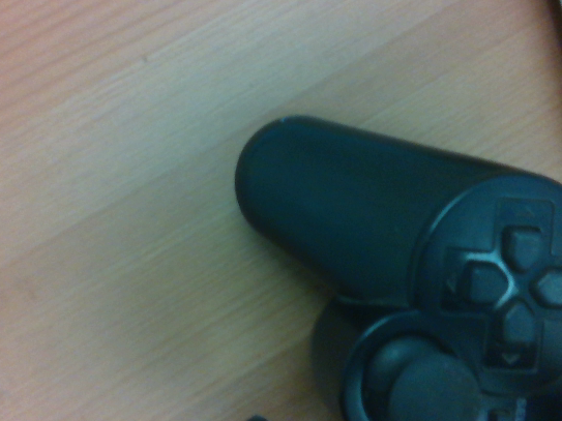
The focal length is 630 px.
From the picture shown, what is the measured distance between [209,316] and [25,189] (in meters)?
0.070

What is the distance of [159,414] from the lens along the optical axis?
20.6 centimetres

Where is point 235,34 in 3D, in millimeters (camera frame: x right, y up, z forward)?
(-14, 56, 199)

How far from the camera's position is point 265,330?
0.678 ft

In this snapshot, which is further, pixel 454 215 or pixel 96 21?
pixel 96 21

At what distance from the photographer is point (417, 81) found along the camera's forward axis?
205 mm

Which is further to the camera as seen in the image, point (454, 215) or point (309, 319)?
point (309, 319)

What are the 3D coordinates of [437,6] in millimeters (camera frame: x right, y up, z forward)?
(51, 66, 204)

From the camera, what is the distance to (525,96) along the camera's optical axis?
208 millimetres

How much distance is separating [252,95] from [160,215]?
1.90 inches

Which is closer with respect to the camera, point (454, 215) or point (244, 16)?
point (454, 215)

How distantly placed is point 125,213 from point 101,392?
58mm

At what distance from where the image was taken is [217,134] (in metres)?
0.201

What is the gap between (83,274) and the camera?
0.660ft

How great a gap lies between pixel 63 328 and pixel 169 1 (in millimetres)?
108

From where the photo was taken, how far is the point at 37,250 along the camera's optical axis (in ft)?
0.655

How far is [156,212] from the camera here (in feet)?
0.662

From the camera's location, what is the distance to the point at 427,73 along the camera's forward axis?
8.09 inches

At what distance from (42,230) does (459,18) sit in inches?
5.88

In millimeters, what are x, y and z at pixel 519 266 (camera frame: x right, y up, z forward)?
(48, -11, 126)

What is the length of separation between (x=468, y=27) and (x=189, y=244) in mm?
115
